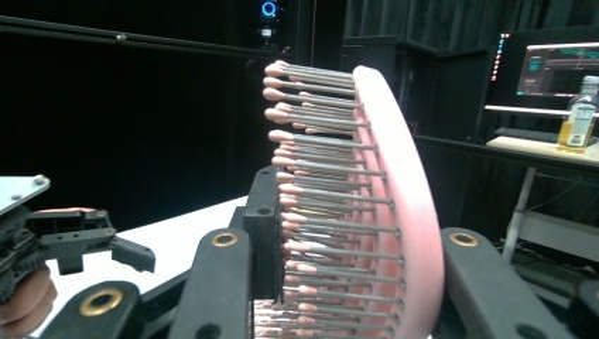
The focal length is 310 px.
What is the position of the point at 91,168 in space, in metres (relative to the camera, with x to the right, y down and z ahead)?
(-0.721, -0.006, 1.062)

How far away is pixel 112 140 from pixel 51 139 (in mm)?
170

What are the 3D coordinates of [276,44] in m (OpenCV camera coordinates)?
(-0.100, -0.578, 1.402)

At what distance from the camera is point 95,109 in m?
1.03

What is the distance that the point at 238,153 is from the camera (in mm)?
1473

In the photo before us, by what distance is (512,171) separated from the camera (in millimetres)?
1413

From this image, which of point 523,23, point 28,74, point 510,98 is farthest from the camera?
point 523,23

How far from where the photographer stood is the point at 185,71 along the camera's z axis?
120.8 centimetres

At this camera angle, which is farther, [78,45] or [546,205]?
[546,205]

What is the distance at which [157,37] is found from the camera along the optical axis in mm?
1050

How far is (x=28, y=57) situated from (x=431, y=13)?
6.607 ft

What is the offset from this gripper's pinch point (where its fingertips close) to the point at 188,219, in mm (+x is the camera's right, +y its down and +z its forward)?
(-212, 83, 456)

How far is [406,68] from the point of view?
182.6 cm

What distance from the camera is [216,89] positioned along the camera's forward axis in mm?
1320

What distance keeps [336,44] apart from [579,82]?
0.98 meters

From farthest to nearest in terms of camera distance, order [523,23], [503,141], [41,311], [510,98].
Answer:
1. [523,23]
2. [510,98]
3. [503,141]
4. [41,311]

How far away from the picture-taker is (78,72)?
3.180 feet

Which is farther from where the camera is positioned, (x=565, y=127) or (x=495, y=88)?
(x=495, y=88)

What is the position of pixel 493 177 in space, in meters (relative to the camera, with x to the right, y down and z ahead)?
(0.947, 0.032, 1.475)

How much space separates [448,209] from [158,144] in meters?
1.46

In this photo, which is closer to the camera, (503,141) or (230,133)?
(503,141)

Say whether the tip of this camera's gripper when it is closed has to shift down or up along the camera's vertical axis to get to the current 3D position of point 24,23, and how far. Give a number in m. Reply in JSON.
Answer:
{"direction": "up", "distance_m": 0.404}

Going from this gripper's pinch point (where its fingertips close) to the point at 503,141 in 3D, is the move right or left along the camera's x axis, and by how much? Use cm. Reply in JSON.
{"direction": "right", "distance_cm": 77.8}

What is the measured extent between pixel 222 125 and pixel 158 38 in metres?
0.43

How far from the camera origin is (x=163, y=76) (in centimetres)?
115.4

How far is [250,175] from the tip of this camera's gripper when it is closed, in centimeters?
146.3

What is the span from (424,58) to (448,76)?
0.635 ft
